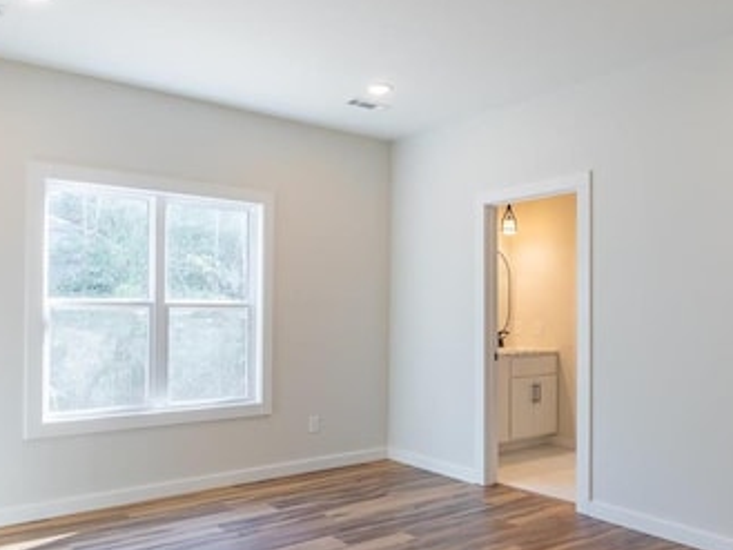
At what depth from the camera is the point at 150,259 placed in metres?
4.34

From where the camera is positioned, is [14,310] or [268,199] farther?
[268,199]

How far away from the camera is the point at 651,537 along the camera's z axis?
3582 mm

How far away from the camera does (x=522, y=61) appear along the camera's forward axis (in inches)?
150

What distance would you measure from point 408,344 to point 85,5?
330 centimetres

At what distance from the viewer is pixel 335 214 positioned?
520cm

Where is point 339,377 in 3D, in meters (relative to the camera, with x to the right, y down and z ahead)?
(-0.21, 0.81, 5.17)

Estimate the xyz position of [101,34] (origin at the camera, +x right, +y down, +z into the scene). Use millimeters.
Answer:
(-1375, -1242, 3458)

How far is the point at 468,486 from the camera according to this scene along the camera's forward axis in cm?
462

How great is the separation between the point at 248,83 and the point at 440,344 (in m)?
2.34

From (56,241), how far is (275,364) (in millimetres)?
1697

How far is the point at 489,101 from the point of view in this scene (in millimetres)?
4523

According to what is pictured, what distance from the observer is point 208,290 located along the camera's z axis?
463cm

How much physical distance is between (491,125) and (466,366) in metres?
1.73

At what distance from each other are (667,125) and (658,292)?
92 cm

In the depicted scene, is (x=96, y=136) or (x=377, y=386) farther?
(x=377, y=386)

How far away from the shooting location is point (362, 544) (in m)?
3.43

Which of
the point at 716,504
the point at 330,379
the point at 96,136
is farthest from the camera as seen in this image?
the point at 330,379

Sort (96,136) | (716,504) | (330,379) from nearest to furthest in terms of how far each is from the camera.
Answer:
(716,504)
(96,136)
(330,379)

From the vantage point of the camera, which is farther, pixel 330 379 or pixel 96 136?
pixel 330 379

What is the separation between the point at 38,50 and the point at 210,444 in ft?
8.68

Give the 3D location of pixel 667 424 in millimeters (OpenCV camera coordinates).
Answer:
(1648, 822, 3604)

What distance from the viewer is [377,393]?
5404 millimetres
